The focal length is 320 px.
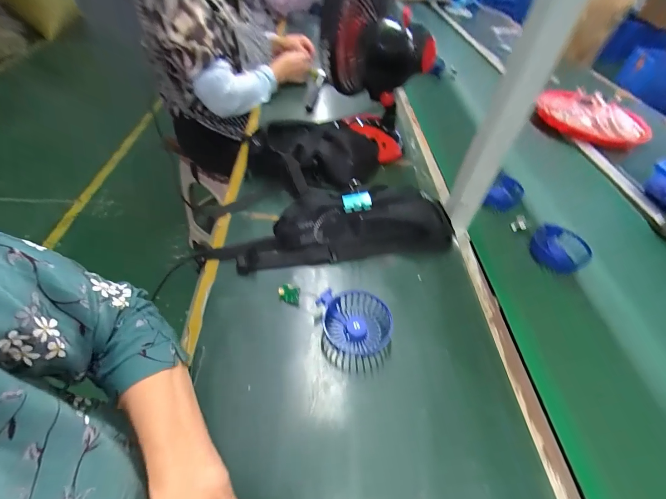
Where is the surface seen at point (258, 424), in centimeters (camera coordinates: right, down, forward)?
(-9.0, 21.1, 38.7)

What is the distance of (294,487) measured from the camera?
0.37 meters

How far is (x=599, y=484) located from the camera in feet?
1.97

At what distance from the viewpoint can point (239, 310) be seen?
1.482ft

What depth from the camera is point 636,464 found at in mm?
587

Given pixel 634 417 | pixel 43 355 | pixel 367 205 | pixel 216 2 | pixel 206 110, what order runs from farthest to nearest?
pixel 206 110, pixel 216 2, pixel 634 417, pixel 367 205, pixel 43 355

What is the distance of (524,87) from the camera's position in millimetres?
390

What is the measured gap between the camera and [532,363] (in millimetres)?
665

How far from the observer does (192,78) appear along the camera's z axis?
796mm

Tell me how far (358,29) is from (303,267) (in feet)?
1.25

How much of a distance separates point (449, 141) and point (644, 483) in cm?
124.5

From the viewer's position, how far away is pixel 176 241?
4.933 ft

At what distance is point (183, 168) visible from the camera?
3.780 feet

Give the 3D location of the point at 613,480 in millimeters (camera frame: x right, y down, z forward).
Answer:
(517, 427, 595)

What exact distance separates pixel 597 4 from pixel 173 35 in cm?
151.9

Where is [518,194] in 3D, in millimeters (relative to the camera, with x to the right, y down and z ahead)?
(374, -111, 651)

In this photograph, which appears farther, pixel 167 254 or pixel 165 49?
pixel 167 254

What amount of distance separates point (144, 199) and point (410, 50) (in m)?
1.34

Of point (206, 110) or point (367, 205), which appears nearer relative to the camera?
point (367, 205)

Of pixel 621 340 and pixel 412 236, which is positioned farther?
pixel 621 340

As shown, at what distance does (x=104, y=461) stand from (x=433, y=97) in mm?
1314

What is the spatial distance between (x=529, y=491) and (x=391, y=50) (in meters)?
0.63

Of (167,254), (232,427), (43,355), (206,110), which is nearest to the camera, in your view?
(43,355)
